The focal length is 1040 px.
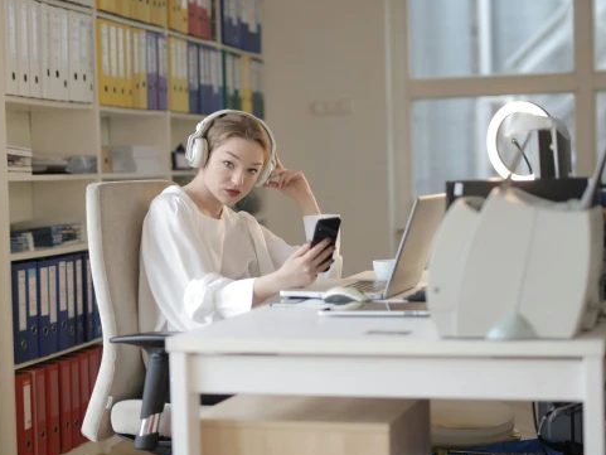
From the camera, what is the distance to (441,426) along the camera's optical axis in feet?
10.2

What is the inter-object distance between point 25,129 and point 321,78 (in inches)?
78.8

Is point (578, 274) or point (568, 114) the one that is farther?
point (568, 114)

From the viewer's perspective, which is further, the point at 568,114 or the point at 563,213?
the point at 568,114

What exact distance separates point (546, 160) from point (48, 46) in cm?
205

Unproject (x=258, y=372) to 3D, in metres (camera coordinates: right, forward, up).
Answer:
(-0.07, 1.69, -0.24)

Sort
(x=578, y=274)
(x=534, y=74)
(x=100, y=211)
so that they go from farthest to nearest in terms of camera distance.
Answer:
1. (x=534, y=74)
2. (x=100, y=211)
3. (x=578, y=274)

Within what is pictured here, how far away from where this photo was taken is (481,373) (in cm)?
159

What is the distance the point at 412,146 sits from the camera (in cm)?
557

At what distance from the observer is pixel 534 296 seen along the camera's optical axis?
1.57 metres

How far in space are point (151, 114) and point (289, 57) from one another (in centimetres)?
141

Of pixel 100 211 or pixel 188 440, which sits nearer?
pixel 188 440

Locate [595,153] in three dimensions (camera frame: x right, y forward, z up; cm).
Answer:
(149, 537, 38)

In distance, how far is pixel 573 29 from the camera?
532 centimetres

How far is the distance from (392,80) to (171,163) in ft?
4.96

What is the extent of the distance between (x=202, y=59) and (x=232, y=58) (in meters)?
0.39

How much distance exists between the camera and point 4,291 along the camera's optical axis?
10.9 feet

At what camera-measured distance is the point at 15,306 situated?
338 centimetres

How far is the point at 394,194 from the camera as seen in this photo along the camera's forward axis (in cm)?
556

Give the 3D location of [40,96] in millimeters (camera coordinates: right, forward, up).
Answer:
(-894, 3539, 447)

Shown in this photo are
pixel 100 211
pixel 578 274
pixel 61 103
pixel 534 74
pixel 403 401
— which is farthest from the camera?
pixel 534 74

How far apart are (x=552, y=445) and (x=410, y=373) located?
4.43 ft

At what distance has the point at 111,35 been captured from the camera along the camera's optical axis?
3.98 m
